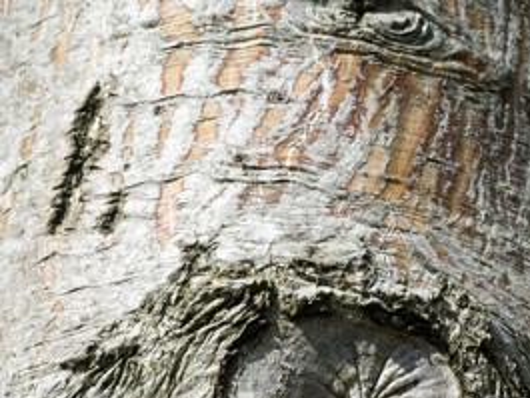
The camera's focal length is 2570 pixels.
How far is the scar on bark at (x=79, y=155) away from the spot at pixel (x=257, y=231)? (Unit: mm)
Answer:
about 82 millimetres
The scar on bark at (x=79, y=155) — depth? (Unit: mm)
Answer:
about 852 millimetres
Along the viewing direction, how far away is the spot at pixel (x=433, y=113)? (Unit: mm)
Answer:
about 838 millimetres
Depth estimate for the spot at pixel (x=479, y=297), please. (Unit: mm)
Answer:
about 811 millimetres
I need the actual distance from the spot at pixel (x=433, y=113) to the spot at pixel (x=501, y=185), not the on-screen one. (Unit: mm)
Answer:
about 32 millimetres
distance camera the spot at pixel (x=501, y=185)
(Unit: mm)
Answer:
about 841 millimetres
